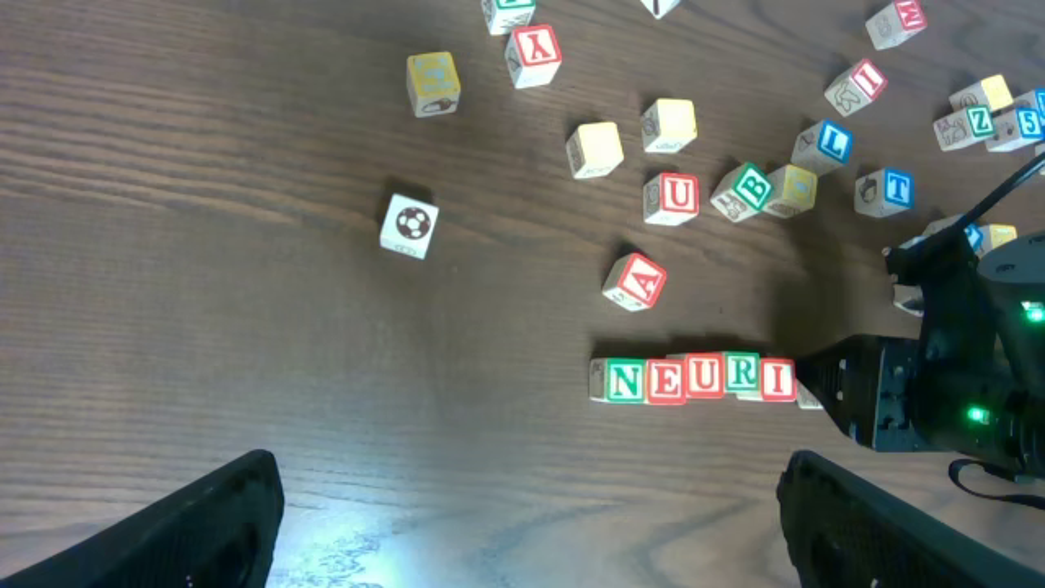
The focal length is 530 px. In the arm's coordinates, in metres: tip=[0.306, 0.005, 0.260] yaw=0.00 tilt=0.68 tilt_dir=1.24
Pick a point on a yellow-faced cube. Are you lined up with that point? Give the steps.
Yellow-faced cube: at (593, 146)
Spot straight below the gripper: (420, 415)
Error right in the picture ≈ 0.109 m
Error up in the picture ≈ 0.187 m
Picture right, in the arm's axes = (cos(yaw), sin(yaw)) = (cos(0.00), sin(0.00)) = (1.000, 0.000)
Picture up, in the arm's axes = (-sin(yaw), cos(yaw)) = (0.000, 1.000)
Move = error right · picture right + error up · picture up = 0.109 · (1.000, 0.000) + 0.187 · (0.000, 1.000) = (0.109, 0.187) m
Goal = tip + move = (0.306, 0.005) + (0.109, 0.187) = (0.415, 0.192) m
Length of the move = √(0.109² + 0.187²) = 0.216 m
Lined up (within 0.02 m)? 0.216 ≥ 0.02, so no
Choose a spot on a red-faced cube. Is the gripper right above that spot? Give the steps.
Red-faced cube: at (673, 188)
Spot straight below the gripper: (420, 415)
Error right in the picture ≈ 0.172 m
Error up in the picture ≈ 0.163 m
Picture right, in the arm's axes = (cos(yaw), sin(yaw)) = (cos(0.00), sin(0.00)) = (1.000, 0.000)
Picture up, in the arm's axes = (-sin(yaw), cos(yaw)) = (0.000, 1.000)
Move = error right · picture right + error up · picture up = 0.172 · (1.000, 0.000) + 0.163 · (0.000, 1.000) = (0.172, 0.163) m
Goal = tip + move = (0.306, 0.005) + (0.172, 0.163) = (0.478, 0.168) m
Length of the move = √(0.172² + 0.163²) = 0.237 m
Lined up (within 0.02 m)? 0.237 ≥ 0.02, so no
